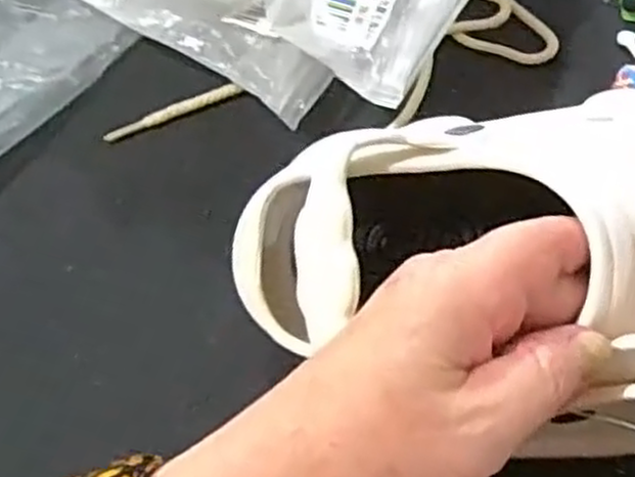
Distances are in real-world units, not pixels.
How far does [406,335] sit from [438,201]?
11.7 cm

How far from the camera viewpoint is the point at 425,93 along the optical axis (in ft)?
1.415

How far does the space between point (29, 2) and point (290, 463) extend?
361mm

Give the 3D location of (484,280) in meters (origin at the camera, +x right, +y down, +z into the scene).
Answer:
(0.048, 0.012, 0.227)

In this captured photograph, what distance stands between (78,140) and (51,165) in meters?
0.018

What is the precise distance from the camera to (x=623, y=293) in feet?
0.822

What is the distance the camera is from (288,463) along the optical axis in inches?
8.93

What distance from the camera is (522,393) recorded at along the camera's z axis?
0.737ft

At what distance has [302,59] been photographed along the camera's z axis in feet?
1.366

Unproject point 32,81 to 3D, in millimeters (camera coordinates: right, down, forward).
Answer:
(-145, -84, 444)

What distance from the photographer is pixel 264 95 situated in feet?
1.338

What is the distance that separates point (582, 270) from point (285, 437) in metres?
0.103

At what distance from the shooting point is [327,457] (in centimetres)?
22.3

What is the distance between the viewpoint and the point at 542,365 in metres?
0.229

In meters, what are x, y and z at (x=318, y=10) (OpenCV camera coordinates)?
(0.000, -0.111, 0.385)

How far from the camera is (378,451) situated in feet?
0.712
